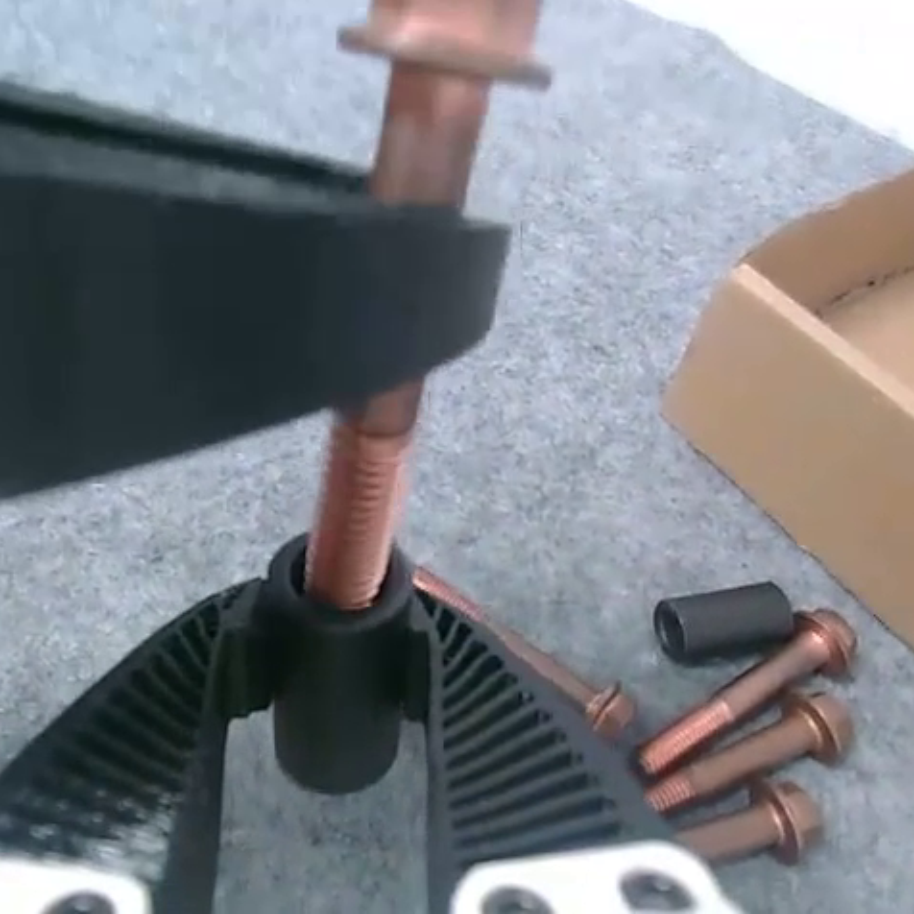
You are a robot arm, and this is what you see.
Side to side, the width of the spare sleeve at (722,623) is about 2 centimetres.
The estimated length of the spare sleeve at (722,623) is 4 centimetres.
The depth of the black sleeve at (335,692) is 12 centimetres.
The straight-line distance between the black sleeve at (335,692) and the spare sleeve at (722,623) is 16 centimetres.
